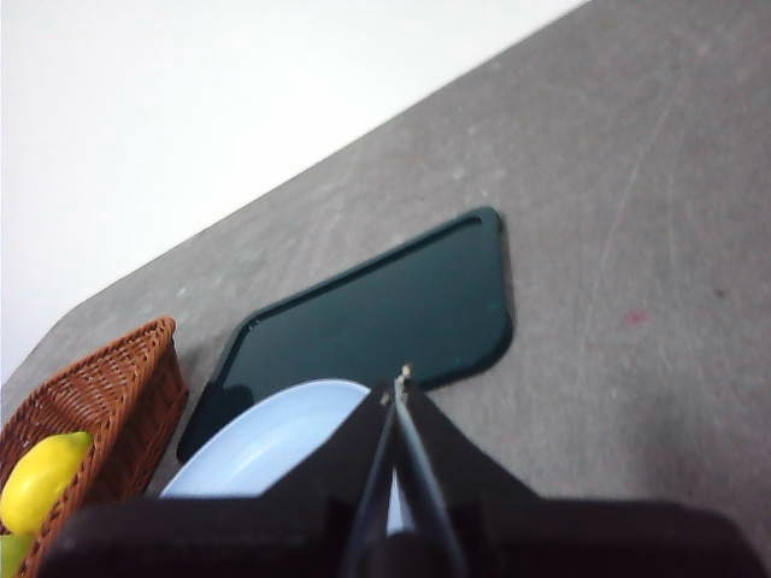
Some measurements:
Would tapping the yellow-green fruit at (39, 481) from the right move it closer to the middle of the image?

no

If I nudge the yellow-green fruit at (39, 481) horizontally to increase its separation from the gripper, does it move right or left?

left

